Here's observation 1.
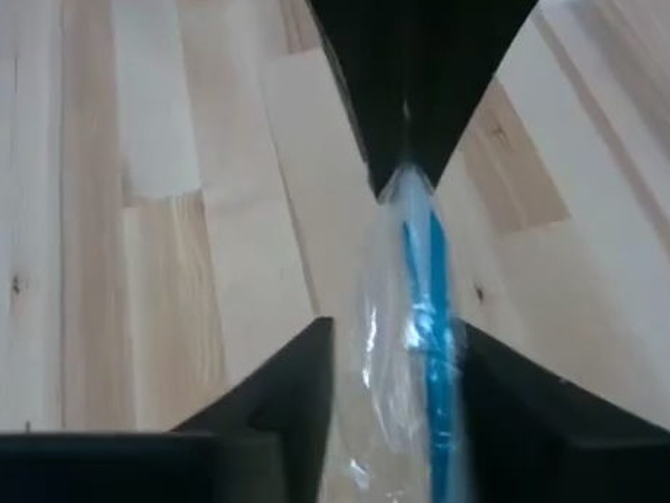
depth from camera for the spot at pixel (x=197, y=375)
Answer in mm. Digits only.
220
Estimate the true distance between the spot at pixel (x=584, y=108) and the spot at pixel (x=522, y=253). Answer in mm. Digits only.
99
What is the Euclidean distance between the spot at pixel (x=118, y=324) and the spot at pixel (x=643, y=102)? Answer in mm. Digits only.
302
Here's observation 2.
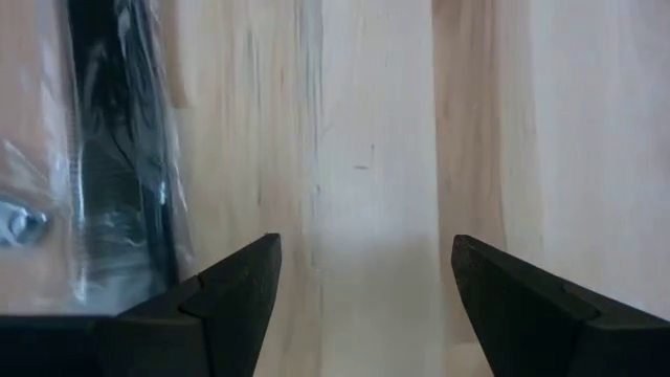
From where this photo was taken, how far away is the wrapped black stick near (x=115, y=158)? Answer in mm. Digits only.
113
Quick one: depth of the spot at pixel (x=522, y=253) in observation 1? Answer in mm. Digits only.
225
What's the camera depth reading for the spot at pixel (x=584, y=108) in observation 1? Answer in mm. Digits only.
256
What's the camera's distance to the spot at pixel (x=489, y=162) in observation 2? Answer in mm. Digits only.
133
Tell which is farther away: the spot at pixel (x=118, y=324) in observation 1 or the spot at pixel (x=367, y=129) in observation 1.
spot at pixel (x=118, y=324) in observation 1
